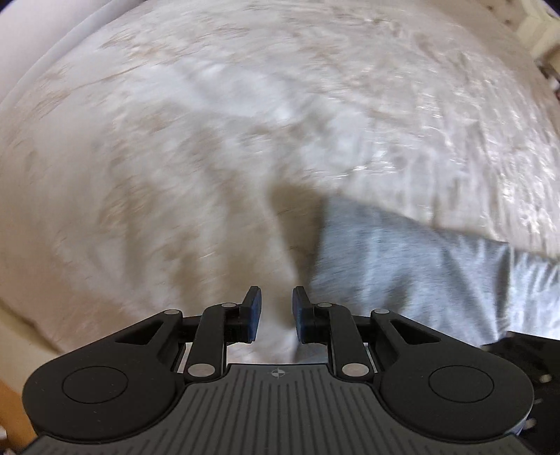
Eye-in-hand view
The camera sees the point at x=395, y=281 at a depth of 23.6 cm.
In this photo, of the point at x=172, y=426 and the point at x=382, y=74, the more distant one is the point at x=382, y=74.
The point at x=395, y=281 and the point at x=329, y=120 are 19.8 cm apart.
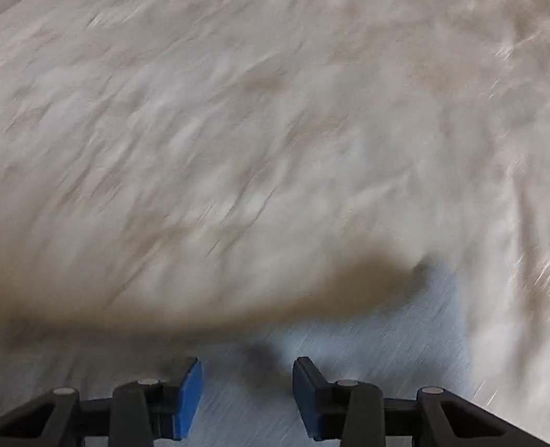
The camera sees the point at x=62, y=210 at a depth of 32.3 cm.
In this photo, of the point at x=256, y=51 and the point at x=74, y=161, the more distant one is the point at x=256, y=51.
The point at x=195, y=199 and the point at x=15, y=142 are 28.8 cm apart.
